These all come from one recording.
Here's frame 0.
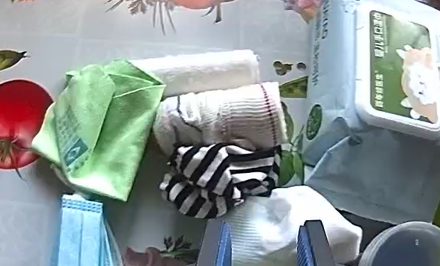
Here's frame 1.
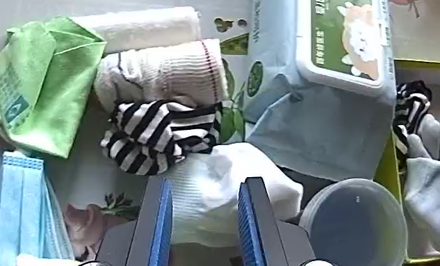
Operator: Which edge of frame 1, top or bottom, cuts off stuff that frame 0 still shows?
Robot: top
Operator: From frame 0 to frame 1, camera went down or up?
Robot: down
